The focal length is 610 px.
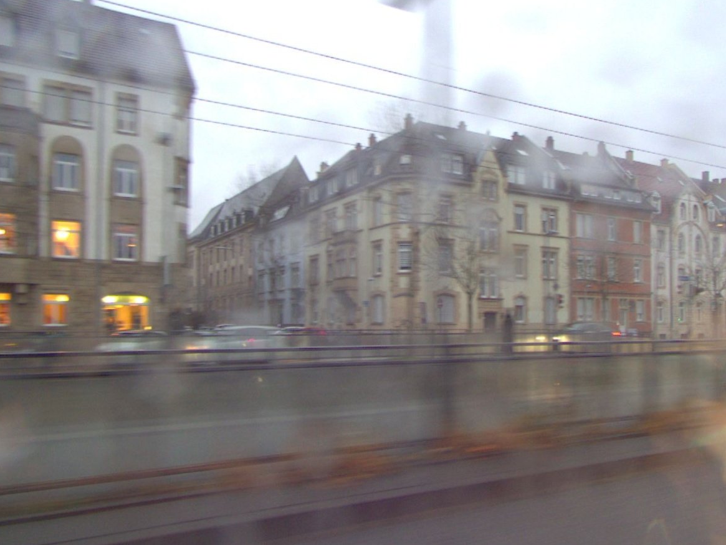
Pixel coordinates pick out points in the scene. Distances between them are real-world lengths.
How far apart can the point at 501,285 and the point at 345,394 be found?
44880 mm

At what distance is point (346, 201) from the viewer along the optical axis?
51052 mm

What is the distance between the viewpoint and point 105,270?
113 feet

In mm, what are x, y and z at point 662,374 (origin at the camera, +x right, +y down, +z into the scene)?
(3583, 1170, 7227)

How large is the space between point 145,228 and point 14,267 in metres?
7.03

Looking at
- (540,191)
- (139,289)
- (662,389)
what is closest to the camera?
(662,389)

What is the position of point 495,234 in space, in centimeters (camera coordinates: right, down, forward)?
(1053, -282, 4859)

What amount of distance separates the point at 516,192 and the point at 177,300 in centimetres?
2812

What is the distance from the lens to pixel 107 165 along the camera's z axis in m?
34.8

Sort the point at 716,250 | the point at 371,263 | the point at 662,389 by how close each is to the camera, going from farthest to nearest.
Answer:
the point at 716,250, the point at 371,263, the point at 662,389

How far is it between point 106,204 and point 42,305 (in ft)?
20.5

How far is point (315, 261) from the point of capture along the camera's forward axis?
57131mm

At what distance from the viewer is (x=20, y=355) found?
14726mm

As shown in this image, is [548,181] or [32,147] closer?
[32,147]

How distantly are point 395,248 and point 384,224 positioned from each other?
2.02 m

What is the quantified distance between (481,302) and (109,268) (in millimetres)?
26680

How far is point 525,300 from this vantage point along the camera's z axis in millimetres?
50085

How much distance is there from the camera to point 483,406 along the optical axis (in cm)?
574

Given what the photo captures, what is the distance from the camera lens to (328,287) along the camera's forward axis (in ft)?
174

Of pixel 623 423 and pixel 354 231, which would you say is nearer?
pixel 623 423

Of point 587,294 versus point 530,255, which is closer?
point 530,255

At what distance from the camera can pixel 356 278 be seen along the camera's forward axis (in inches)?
1928

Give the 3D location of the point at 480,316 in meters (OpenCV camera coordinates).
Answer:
(9.13, 3.27, 47.24)
